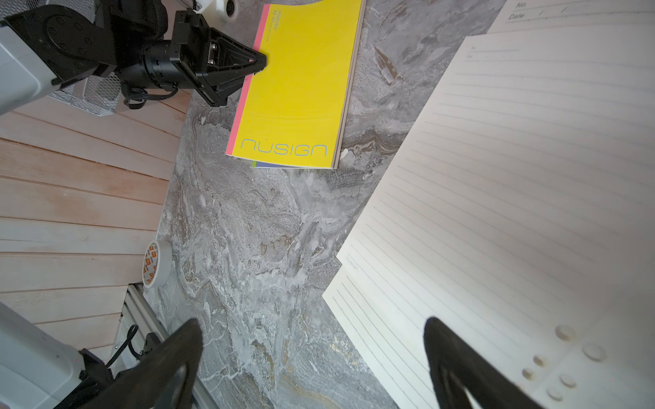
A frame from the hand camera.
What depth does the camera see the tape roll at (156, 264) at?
47.1 cm

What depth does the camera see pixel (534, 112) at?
15.8 cm

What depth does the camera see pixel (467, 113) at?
18.4 cm

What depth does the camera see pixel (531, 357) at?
14.0 cm

